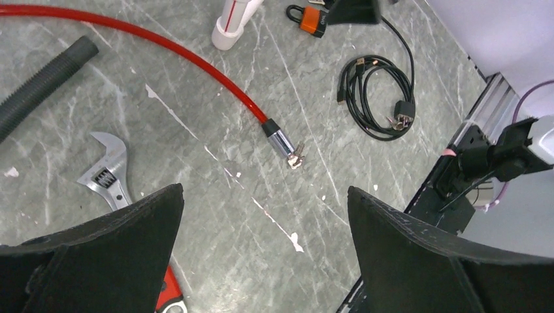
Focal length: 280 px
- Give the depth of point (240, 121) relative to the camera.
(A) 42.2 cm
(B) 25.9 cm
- (A) 42.2 cm
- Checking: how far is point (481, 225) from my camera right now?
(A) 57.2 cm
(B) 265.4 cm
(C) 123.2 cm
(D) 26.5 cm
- (A) 57.2 cm
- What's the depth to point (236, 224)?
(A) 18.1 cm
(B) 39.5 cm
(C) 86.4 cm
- (B) 39.5 cm
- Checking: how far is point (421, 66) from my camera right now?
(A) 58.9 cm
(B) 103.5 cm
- (A) 58.9 cm
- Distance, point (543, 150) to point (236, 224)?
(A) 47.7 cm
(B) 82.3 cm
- (A) 47.7 cm
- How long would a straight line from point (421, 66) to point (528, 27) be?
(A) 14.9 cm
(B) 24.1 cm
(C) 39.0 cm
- (B) 24.1 cm
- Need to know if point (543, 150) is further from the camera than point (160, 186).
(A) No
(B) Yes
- (B) Yes
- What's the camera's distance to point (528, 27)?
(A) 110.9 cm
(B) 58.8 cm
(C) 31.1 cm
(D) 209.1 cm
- (B) 58.8 cm
